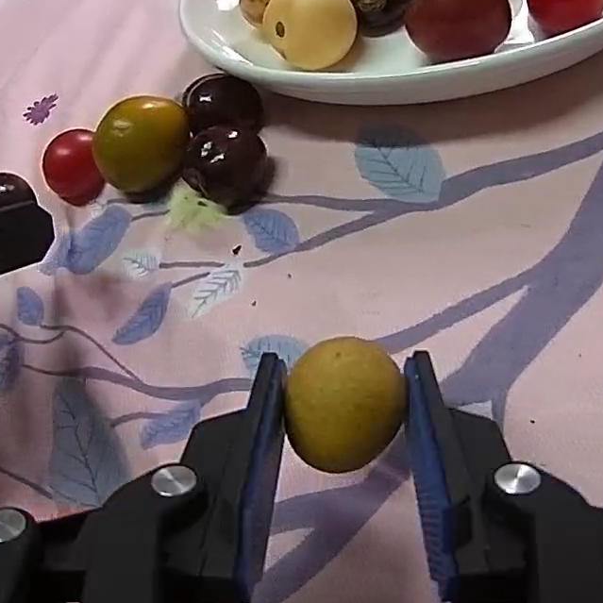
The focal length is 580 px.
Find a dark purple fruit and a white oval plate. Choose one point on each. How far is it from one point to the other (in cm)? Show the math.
Dark purple fruit: at (215, 99), depth ≈ 22.5 cm
White oval plate: at (210, 6), depth ≈ 28.0 cm
Difference across the image ≈ 6.5 cm
Depth difference = 28.0 − 22.5 = 5.5 cm
Total distance = √(difference across the image² + depth difference²) = √(6.5² + 5.5²) = 8.5 cm
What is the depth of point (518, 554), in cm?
6.5
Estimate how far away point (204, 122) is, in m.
0.225
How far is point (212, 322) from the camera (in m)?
0.182
